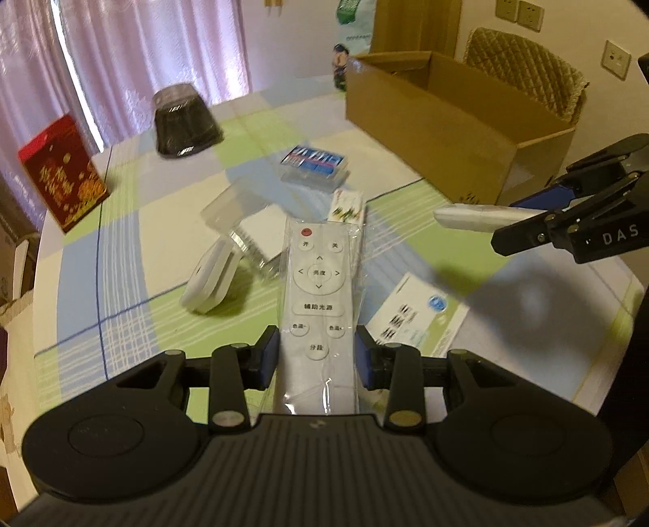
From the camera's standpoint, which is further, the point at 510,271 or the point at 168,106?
the point at 168,106

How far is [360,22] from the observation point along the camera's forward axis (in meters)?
0.46

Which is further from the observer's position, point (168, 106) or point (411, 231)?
point (168, 106)

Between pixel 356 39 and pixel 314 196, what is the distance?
38.8 cm

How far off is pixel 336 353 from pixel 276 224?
0.20m

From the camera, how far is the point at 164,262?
0.33 meters

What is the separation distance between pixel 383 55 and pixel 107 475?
597 millimetres

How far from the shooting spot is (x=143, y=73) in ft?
3.38

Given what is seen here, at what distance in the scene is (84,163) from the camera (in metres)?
0.34

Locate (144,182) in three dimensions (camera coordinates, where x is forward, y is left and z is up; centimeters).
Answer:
(43.1, 28.7, 12.6)

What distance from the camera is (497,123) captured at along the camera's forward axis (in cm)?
44.0

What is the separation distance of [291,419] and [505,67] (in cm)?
103.0

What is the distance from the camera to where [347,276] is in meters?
0.17

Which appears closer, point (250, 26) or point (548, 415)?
point (548, 415)

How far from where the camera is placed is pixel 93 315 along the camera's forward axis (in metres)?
0.28

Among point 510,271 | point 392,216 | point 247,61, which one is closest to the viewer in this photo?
point 510,271

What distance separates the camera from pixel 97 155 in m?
0.51

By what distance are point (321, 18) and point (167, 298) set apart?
0.82 metres

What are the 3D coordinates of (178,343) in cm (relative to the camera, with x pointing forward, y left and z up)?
(26.6, 13.7, -8.4)

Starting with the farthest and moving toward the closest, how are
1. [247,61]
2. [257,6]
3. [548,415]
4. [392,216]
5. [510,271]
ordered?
[247,61] → [257,6] → [392,216] → [510,271] → [548,415]

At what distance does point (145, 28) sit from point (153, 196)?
1.15m

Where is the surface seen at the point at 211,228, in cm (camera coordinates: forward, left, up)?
(36.2, 13.3, 3.8)

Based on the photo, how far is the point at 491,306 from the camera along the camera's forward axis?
0.917 feet
